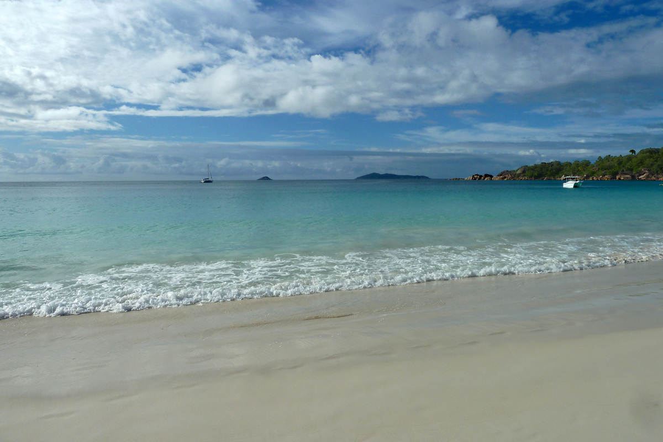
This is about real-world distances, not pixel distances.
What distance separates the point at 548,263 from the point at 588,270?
0.93 m

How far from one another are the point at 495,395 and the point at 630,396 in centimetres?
135

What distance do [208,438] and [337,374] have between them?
5.15 feet

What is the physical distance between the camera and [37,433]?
336 centimetres

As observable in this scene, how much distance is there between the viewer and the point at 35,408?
3742mm

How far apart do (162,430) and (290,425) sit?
3.96ft

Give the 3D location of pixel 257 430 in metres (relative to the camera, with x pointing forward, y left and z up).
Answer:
(3.26, 0.69, -1.95)

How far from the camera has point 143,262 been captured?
10.6 metres

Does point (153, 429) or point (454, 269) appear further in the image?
point (454, 269)

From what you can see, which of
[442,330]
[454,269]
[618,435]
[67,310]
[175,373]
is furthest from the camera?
[454,269]

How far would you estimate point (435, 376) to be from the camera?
161 inches

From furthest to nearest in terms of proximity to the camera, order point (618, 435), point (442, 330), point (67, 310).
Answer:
point (67, 310), point (442, 330), point (618, 435)

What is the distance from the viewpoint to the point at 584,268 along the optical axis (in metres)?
9.75

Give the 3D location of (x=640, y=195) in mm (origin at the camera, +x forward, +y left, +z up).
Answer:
(50969, -44763, 3727)

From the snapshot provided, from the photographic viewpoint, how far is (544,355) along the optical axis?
179 inches

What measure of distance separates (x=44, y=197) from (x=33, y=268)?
191 feet

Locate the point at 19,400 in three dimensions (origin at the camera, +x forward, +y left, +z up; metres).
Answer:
(3.90, 3.47, -1.99)

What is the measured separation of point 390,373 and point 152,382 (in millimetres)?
2827

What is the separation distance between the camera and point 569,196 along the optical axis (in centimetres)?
5116

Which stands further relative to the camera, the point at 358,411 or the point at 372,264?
the point at 372,264

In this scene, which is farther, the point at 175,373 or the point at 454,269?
the point at 454,269

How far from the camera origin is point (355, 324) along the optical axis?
5.85 metres

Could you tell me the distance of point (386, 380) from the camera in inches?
159
